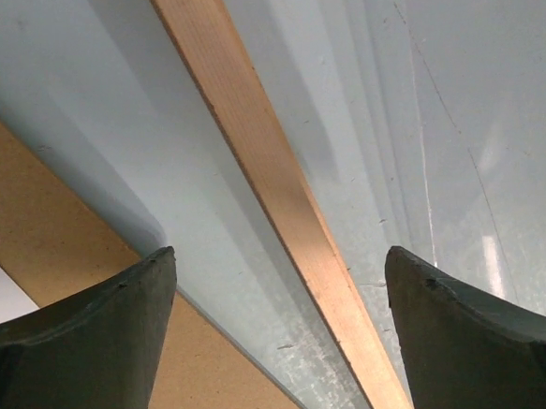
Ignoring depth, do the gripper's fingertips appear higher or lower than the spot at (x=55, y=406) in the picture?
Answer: Higher
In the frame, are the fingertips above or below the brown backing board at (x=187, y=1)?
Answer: Below
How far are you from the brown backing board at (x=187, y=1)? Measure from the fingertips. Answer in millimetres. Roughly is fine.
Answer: About 91 millimeters
